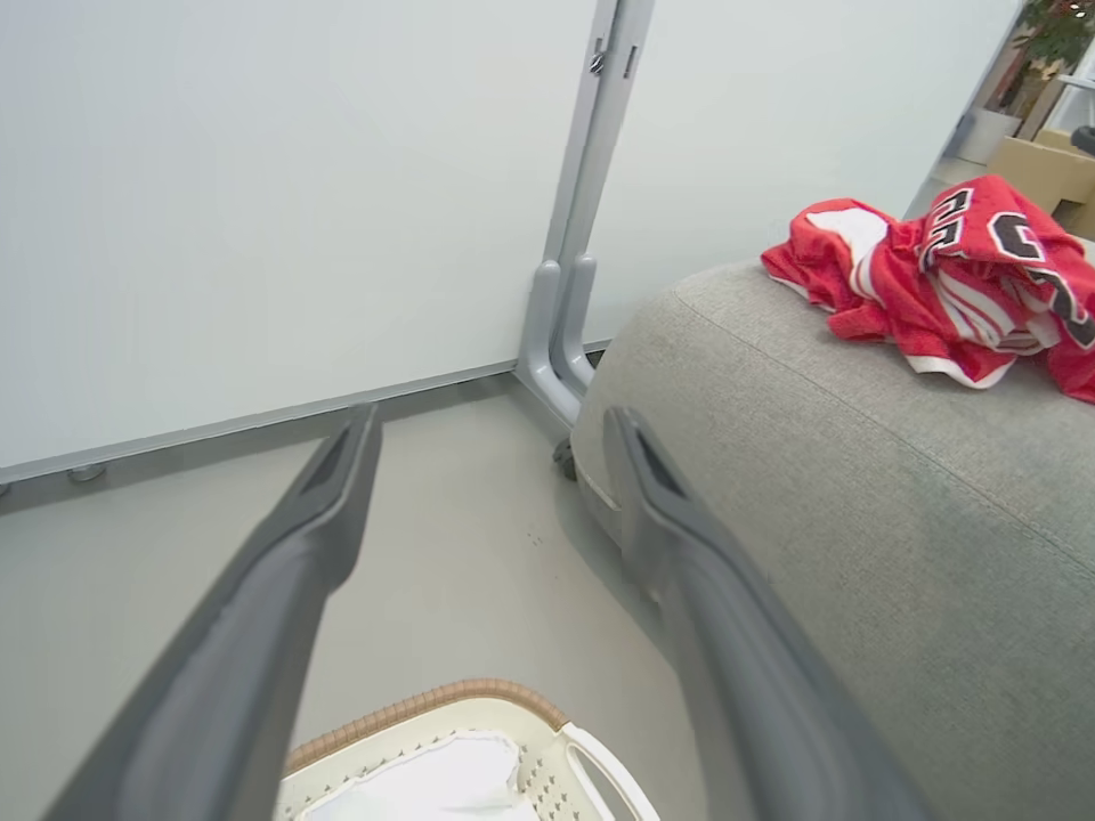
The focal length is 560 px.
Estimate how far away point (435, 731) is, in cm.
36.9
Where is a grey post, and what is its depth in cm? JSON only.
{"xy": [573, 226], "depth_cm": 74.3}
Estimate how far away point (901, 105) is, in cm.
96.3
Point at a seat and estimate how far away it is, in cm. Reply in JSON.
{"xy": [887, 514], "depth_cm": 35.4}
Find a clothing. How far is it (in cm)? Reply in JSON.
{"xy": [967, 285], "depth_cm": 36.6}
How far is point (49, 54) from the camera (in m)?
0.38
